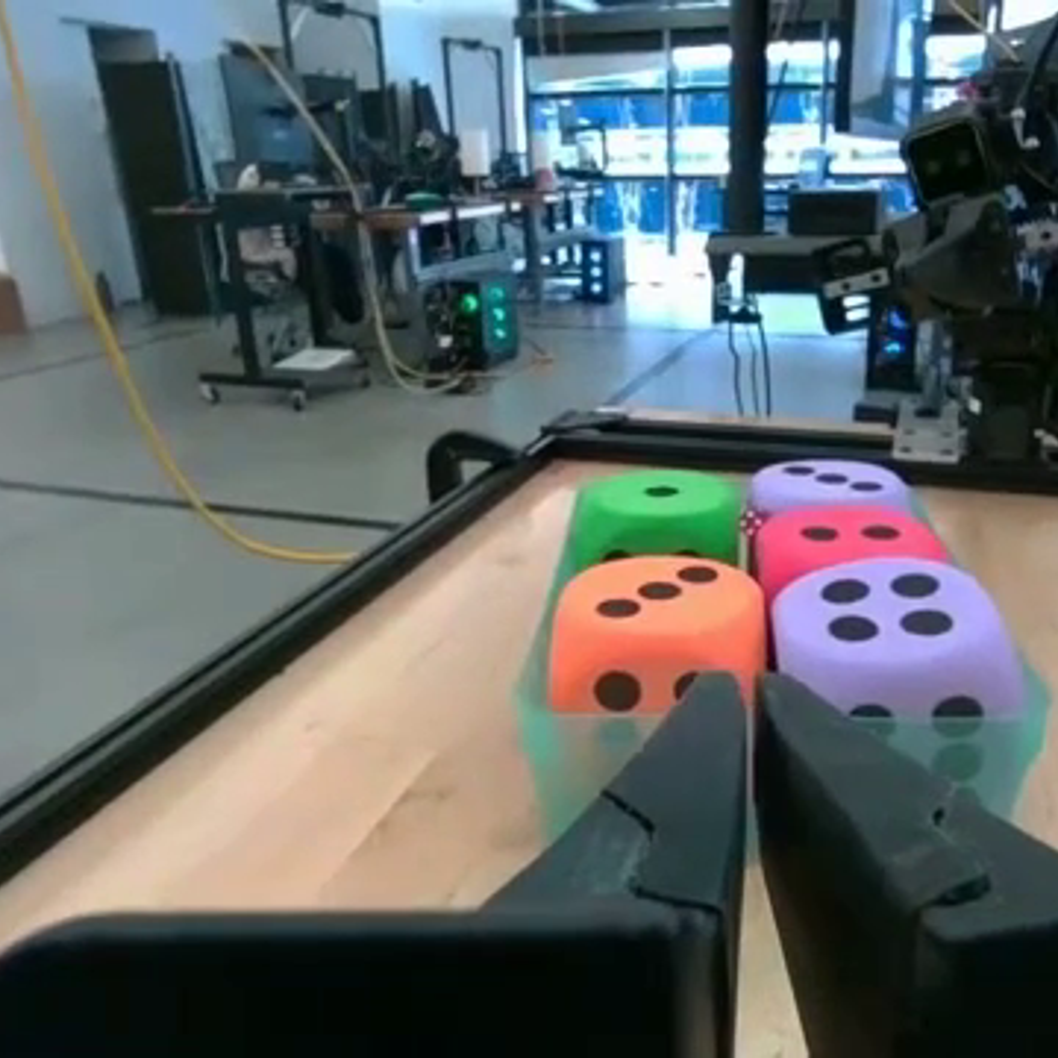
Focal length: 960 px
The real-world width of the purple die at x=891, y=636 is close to 8cm.
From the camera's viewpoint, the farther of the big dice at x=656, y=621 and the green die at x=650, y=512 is the green die.
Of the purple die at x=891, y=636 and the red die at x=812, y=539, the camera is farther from the red die.
